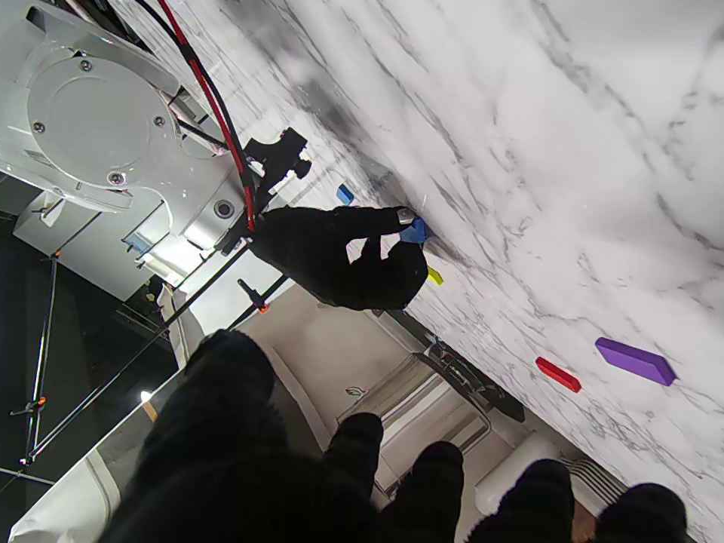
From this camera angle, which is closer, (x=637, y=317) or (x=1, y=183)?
(x=637, y=317)

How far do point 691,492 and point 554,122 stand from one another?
395 mm

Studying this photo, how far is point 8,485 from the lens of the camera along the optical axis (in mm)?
2863

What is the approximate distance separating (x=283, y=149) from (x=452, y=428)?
63.5cm

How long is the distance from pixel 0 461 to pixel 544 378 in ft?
12.475

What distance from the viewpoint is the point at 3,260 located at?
406.4 cm

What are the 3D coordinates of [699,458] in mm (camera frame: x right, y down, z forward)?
(242, 133, 268)

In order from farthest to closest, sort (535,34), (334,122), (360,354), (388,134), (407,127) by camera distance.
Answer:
1. (360,354)
2. (334,122)
3. (388,134)
4. (407,127)
5. (535,34)

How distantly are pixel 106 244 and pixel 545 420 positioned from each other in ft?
15.962

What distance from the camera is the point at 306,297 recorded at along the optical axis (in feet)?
3.799

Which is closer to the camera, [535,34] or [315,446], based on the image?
[535,34]

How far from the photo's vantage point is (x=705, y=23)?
88 mm

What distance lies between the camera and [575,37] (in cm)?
11.6

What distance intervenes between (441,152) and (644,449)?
337 millimetres

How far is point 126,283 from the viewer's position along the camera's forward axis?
4.759m

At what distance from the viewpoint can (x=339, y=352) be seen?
3.434 ft

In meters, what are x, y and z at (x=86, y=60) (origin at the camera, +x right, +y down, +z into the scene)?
(-0.161, -0.123, 0.259)

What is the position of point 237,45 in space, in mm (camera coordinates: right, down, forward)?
(-108, -196, 377)

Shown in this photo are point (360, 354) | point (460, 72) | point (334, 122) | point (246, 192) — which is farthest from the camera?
point (360, 354)

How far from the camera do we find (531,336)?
1.187 ft

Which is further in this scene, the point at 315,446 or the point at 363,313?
the point at 363,313

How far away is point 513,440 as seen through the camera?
2.313 feet

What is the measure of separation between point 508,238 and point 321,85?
16.9 cm
